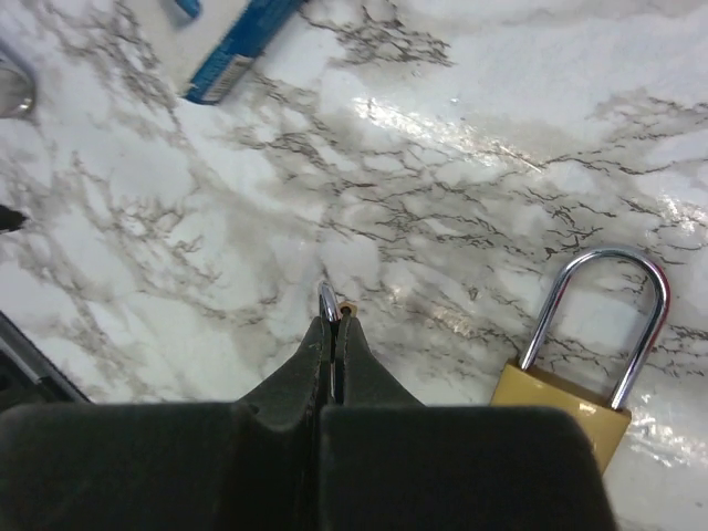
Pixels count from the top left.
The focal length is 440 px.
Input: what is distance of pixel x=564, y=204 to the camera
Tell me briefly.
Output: About 201 mm.
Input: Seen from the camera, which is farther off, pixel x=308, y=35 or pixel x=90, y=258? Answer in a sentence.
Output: I think pixel x=90, y=258.
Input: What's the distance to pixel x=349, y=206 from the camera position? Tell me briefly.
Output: Close to 256 mm.
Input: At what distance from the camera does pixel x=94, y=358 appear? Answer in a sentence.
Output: Its depth is about 407 mm.
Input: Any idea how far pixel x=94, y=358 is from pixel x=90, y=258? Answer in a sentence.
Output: My estimate is 97 mm.
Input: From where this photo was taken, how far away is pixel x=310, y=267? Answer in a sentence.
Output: Its depth is about 275 mm.
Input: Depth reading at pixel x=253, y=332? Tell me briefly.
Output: Roughly 304 mm.
